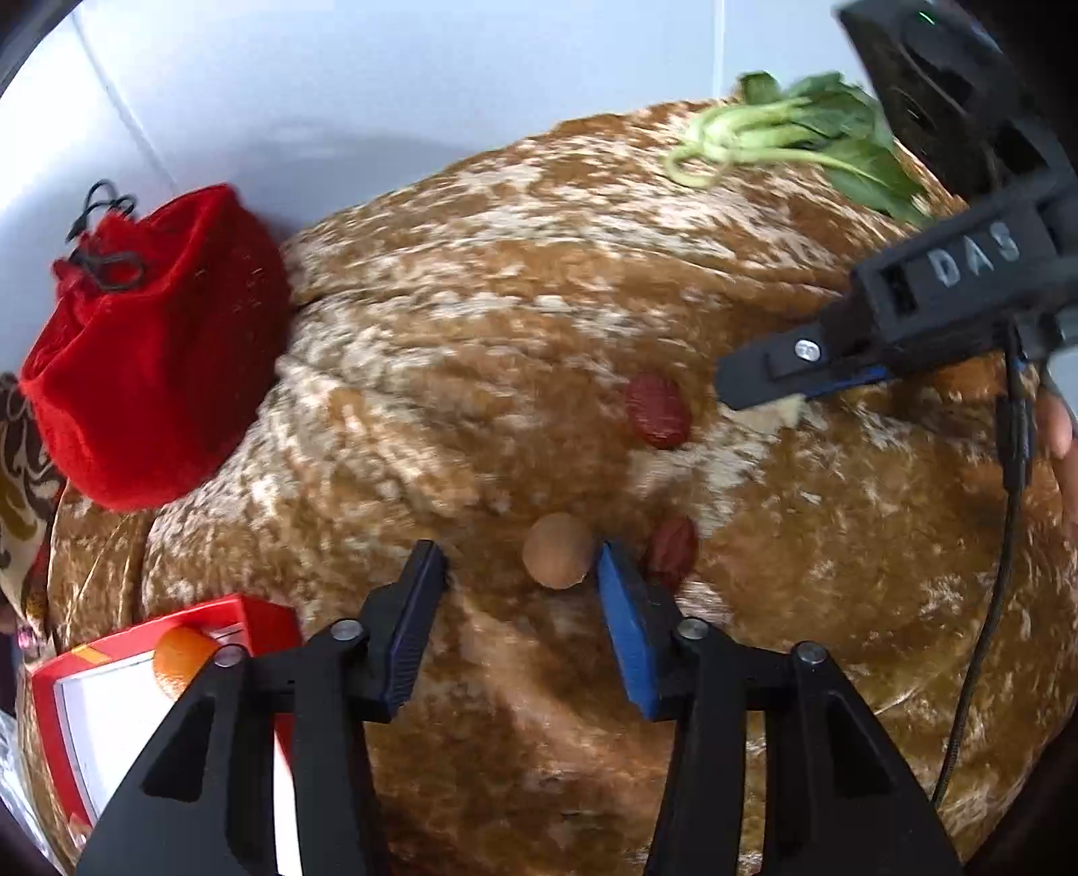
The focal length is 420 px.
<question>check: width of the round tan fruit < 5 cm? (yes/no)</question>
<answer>Yes</answer>
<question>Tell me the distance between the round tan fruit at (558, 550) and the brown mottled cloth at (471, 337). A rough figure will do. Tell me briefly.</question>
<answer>Estimated: 9 cm.</answer>
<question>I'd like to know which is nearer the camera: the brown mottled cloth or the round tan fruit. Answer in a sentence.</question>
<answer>The round tan fruit is closer.</answer>
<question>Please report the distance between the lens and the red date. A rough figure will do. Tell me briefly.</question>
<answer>13 cm or so.</answer>
